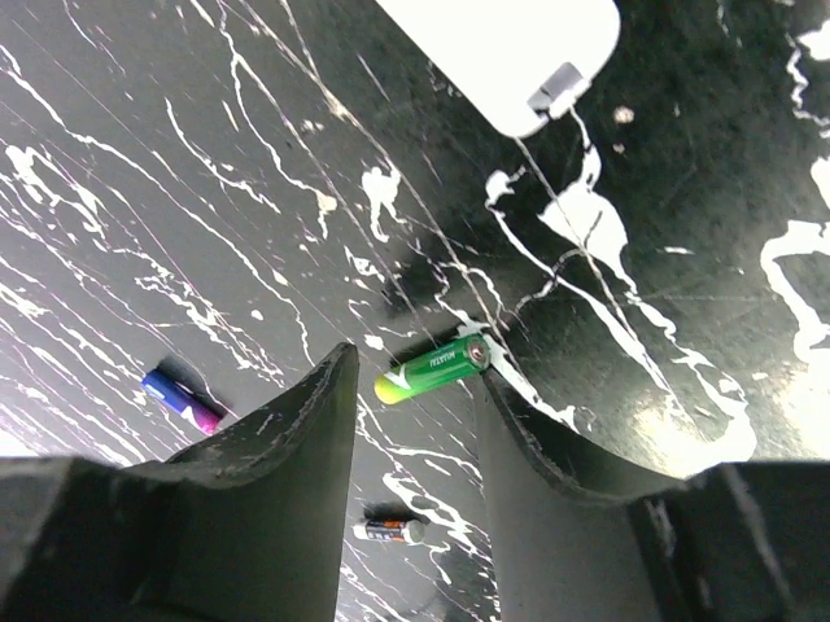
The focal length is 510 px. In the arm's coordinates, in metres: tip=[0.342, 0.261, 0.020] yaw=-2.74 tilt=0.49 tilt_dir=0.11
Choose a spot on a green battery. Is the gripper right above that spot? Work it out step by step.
Green battery: at (431, 369)
Going straight down, the gripper lands at: (420, 372)
Error right in the picture ≈ 0.003 m
Error up in the picture ≈ 0.002 m
Picture right, in the arm's axes = (cos(yaw), sin(yaw)) = (cos(-2.74), sin(-2.74)) = (-0.920, -0.391)
Picture up, in the arm's axes = (-sin(yaw), cos(yaw)) = (0.391, -0.920)
Move = error right × picture right + error up × picture up = 0.003 × (-0.920, -0.391) + 0.002 × (0.391, -0.920) = (-0.002, -0.003) m
New position = tip + move = (0.342, 0.261) + (-0.002, -0.003) = (0.340, 0.258) m
Length of the move = √((-0.002)² + (-0.003)²) = 0.004 m
Lined up (within 0.02 m)? 0.004 < 0.02, so yes
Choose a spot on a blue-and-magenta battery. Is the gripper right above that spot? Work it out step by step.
Blue-and-magenta battery: at (183, 401)
Going straight down, the gripper lands at: (420, 372)
Error right in the picture ≈ -0.133 m
Error up in the picture ≈ -0.085 m
Picture right, in the arm's axes = (cos(yaw), sin(yaw)) = (cos(-2.74), sin(-2.74)) = (-0.920, -0.391)
Picture up, in the arm's axes = (-sin(yaw), cos(yaw)) = (0.391, -0.920)
Move = error right × picture right + error up × picture up = -0.133 × (-0.920, -0.391) + (-0.085) × (0.391, -0.920) = (0.089, 0.130) m
New position = tip + move = (0.342, 0.261) + (0.089, 0.130) = (0.431, 0.391) m
Length of the move = √(0.089² + 0.130²) = 0.158 m
Lined up (within 0.02 m)? 0.158 ≥ 0.02, so no
